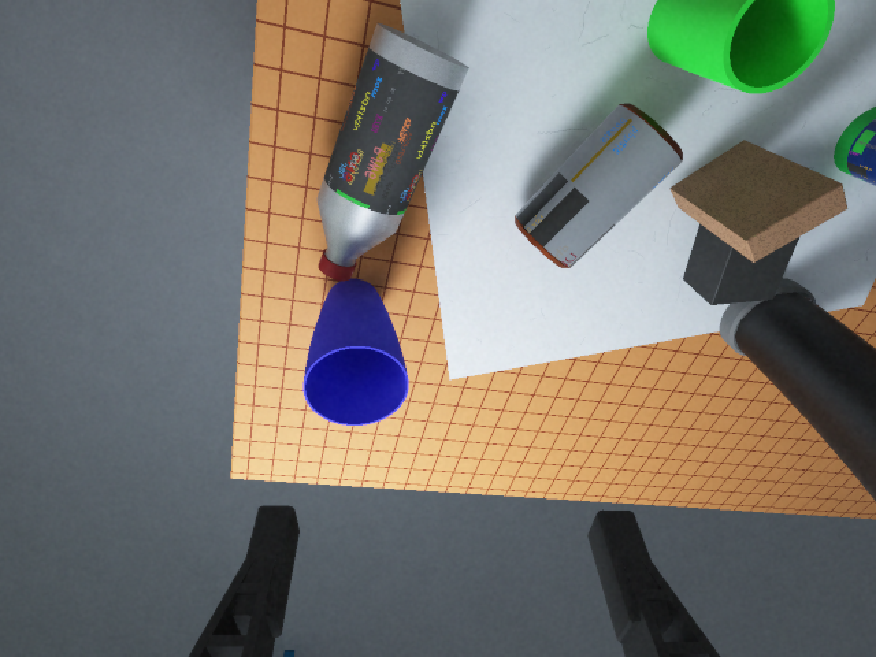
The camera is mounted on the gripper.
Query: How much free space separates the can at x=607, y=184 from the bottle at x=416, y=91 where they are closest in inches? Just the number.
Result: 4
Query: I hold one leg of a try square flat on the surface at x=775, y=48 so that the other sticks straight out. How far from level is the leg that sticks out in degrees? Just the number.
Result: 1
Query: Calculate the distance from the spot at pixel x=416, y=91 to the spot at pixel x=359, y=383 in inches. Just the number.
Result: 10
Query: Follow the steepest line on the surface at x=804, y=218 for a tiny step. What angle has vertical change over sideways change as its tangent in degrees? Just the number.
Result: 0
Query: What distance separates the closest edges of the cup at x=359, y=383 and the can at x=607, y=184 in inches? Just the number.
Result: 5
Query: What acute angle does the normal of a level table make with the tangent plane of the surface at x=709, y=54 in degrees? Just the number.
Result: 1
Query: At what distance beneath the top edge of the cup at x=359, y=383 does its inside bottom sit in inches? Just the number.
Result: 5
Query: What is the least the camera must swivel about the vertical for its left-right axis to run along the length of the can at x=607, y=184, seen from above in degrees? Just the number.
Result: 49
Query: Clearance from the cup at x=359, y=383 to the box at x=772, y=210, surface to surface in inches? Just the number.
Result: 11
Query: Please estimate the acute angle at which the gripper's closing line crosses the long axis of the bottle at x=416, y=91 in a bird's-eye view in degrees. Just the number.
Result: 67
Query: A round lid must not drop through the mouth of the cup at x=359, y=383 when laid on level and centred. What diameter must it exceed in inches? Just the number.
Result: 3
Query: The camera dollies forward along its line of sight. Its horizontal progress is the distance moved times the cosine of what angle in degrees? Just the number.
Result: 54
